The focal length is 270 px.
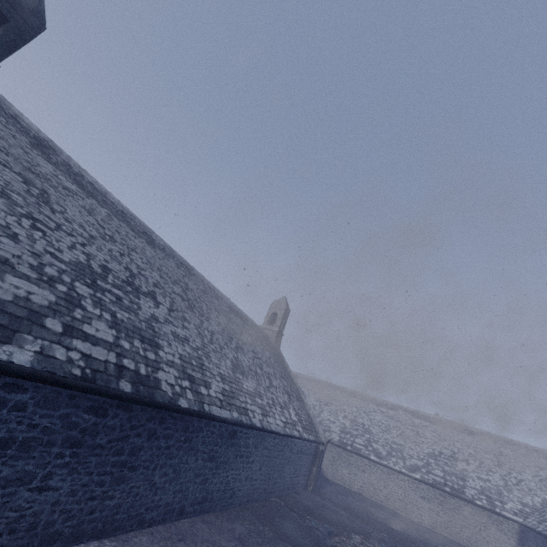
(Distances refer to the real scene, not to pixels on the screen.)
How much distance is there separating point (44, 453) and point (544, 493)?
33540 mm

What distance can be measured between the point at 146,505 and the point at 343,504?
16060 millimetres

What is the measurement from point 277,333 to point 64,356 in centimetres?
1972

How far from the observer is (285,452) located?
14180 mm

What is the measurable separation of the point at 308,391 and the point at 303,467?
17.9 m

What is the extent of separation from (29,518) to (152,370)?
3.20 meters

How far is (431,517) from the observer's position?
70.7 feet

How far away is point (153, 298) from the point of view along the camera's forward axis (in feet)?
31.8

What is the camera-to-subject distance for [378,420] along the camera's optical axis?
29625 mm

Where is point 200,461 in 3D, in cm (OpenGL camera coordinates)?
(-229, -589, -859)

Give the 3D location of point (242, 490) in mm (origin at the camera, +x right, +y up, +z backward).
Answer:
(-1245, -8646, -10914)

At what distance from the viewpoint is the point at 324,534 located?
11.4 m

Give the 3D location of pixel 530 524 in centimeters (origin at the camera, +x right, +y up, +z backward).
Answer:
(1742, -1701, -1855)

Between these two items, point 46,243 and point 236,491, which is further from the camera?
point 236,491

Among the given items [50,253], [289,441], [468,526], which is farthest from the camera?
[468,526]

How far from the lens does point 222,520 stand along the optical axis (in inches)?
360

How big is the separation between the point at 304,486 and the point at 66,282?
18572 millimetres

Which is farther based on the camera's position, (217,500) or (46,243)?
(217,500)

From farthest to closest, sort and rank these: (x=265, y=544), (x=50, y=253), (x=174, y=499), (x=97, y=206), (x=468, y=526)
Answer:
1. (x=468, y=526)
2. (x=97, y=206)
3. (x=265, y=544)
4. (x=174, y=499)
5. (x=50, y=253)

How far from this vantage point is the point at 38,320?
5.17 m

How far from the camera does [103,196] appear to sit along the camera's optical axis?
1124 centimetres

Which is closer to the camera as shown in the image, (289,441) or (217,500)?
(217,500)

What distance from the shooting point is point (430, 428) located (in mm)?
28438
